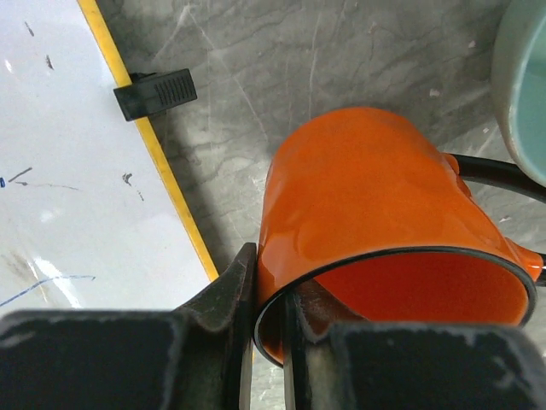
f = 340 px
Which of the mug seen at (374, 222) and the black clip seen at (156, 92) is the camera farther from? The black clip
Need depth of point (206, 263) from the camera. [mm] Roughly 191 mm
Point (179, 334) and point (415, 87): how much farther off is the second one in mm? Roughly 119 mm
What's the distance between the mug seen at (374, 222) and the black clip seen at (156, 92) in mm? Roughly 98 mm
